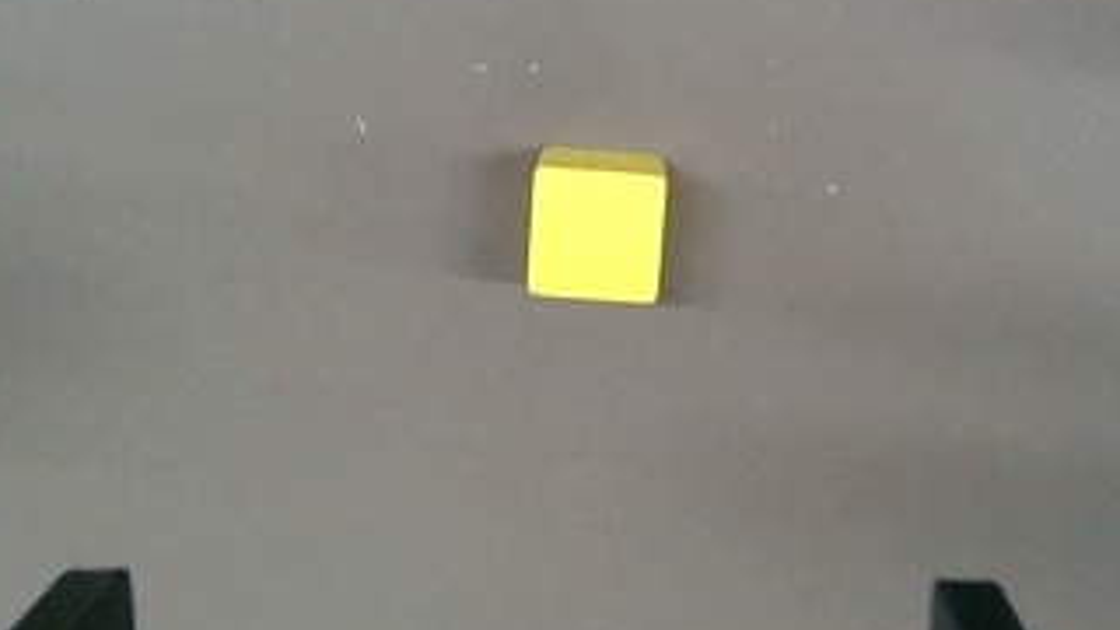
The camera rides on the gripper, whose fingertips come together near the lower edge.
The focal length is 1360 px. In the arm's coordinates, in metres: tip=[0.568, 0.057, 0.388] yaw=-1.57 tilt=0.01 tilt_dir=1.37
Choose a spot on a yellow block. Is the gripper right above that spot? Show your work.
Yellow block: at (600, 201)
Where the gripper would land: (605, 176)
Error right in the picture ≈ -0.002 m
Error up in the picture ≈ -0.009 m
Picture right, in the arm's axes = (cos(yaw), sin(yaw)) = (cos(-1.57), sin(-1.57)) = (0.001, -1.000)
Picture up, in the arm's axes = (-sin(yaw), cos(yaw)) = (1.000, 0.001)
Move = error right · picture right + error up · picture up = -0.002 · (0.001, -1.000) + (-0.009) · (1.000, 0.001) = (-0.009, 0.002) m
Goal = tip + move = (0.568, 0.057) + (-0.009, 0.002) = (0.559, 0.059) m
Length of the move = √((-0.009)² + 0.002²) = 0.009 m
Lined up (within 0.02 m)? 0.009 < 0.02, so yes
